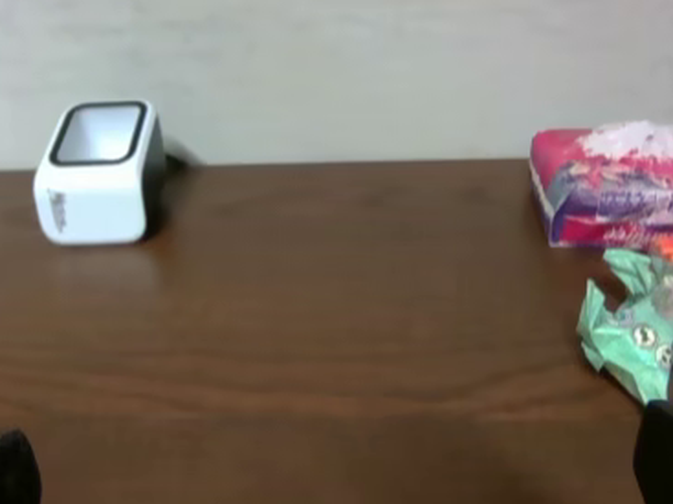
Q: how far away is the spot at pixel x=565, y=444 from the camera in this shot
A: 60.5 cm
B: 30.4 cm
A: B: 30.4 cm
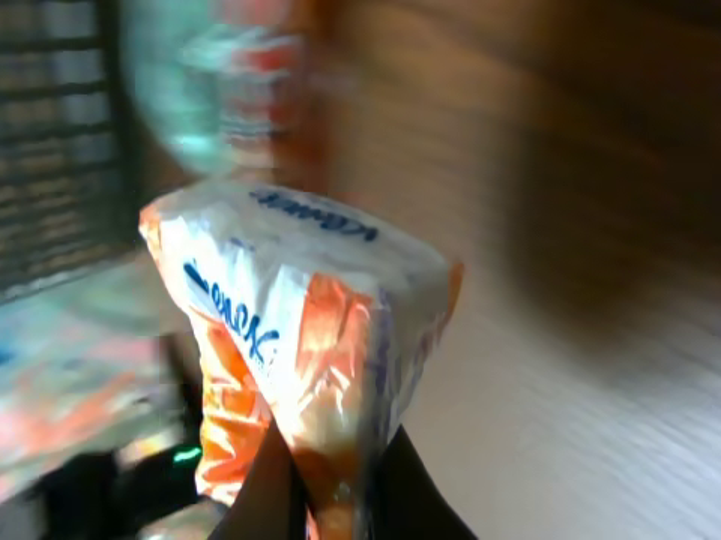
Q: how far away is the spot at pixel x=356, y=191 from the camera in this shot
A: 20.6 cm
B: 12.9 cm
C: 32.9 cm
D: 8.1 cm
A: A: 20.6 cm
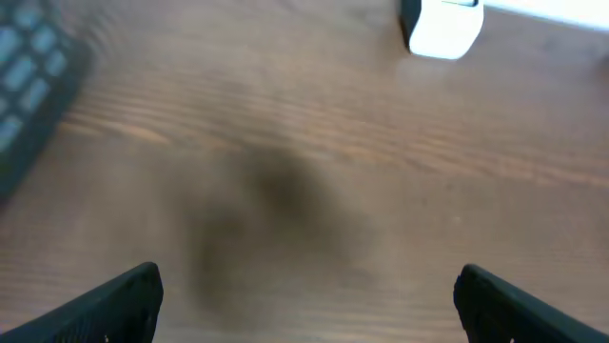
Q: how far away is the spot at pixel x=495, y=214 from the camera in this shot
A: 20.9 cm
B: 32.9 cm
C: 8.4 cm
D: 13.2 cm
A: B: 32.9 cm
